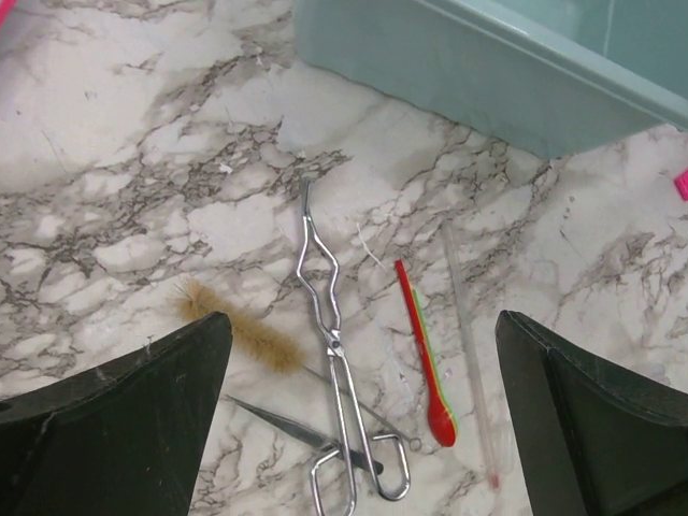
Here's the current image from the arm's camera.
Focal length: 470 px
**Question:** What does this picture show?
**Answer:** A gripper's two dark fingers reach over a marble-patterned surface holding metal tongs, a bristle brush, a pointed metal tool, a red and green spoon-ended stick and a clear tube, with a pale teal bin behind them.

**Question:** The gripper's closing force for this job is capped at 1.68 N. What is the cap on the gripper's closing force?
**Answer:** The closing force is capped at 1.68 N.

**Question:** Need depth of the red stick at (425, 355) from the camera. (in cm) Digits only.
**Answer:** 34.8

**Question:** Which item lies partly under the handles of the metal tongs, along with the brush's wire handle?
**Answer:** The dark pointed metal tool

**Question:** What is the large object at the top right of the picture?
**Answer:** A pale teal plastic bin

